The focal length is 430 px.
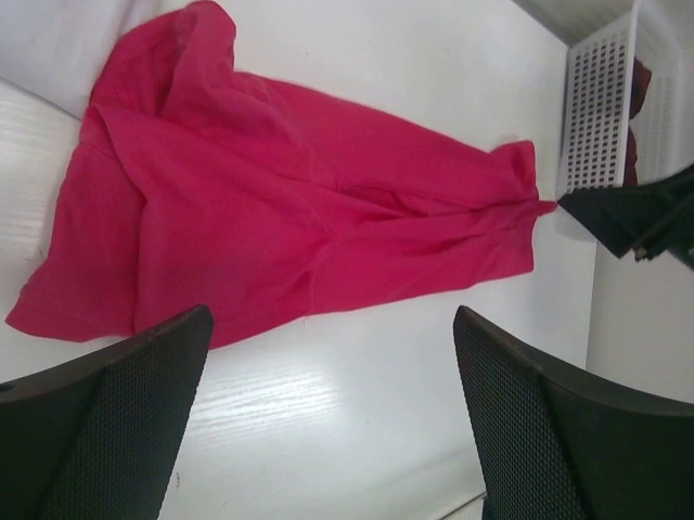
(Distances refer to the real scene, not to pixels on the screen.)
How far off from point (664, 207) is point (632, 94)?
357 mm

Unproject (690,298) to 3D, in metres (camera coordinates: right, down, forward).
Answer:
(0.604, 0.061, 0.742)

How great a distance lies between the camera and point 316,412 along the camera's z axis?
0.405m

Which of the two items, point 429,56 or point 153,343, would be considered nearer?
point 153,343

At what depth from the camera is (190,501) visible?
33.0 centimetres

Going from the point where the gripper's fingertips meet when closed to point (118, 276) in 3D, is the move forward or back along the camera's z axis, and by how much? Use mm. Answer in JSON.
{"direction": "forward", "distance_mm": 112}

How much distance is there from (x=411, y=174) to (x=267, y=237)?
0.181 m

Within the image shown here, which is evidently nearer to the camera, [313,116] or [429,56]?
[313,116]

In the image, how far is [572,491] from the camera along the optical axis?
7.0cm

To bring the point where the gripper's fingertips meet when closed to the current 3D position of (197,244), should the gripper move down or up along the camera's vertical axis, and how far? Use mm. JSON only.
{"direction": "up", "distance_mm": 30}

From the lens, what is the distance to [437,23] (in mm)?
474

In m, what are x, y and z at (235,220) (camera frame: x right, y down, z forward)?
(-0.081, -0.032, 0.309)

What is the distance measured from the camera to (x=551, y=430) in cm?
7.7

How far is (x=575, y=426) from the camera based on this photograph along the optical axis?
2.70 inches

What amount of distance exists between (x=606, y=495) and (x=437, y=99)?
1.571 feet

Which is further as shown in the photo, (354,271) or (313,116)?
(354,271)

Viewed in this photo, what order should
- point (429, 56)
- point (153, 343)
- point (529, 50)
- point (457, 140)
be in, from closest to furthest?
point (153, 343) → point (429, 56) → point (457, 140) → point (529, 50)

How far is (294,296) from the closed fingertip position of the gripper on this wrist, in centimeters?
21.5

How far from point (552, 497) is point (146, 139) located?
26.5 cm

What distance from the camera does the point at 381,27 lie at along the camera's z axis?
419 millimetres

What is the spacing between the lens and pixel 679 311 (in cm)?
75.3

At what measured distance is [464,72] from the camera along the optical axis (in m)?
0.512

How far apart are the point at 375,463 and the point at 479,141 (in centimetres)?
40.8

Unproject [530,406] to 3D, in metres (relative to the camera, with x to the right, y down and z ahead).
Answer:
(0.037, 0.029, 0.085)

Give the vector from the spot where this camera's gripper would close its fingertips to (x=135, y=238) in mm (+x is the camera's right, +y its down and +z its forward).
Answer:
(-127, -33, 117)

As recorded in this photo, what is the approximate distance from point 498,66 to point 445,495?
57.0cm

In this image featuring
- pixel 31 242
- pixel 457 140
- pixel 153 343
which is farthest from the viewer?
pixel 457 140
